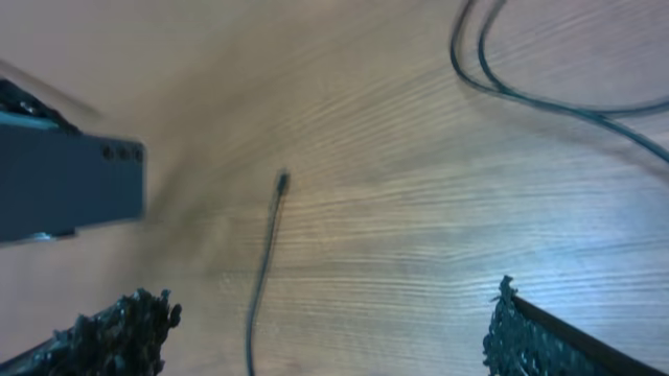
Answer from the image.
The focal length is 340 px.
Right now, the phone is 254 mm from the gripper tips.
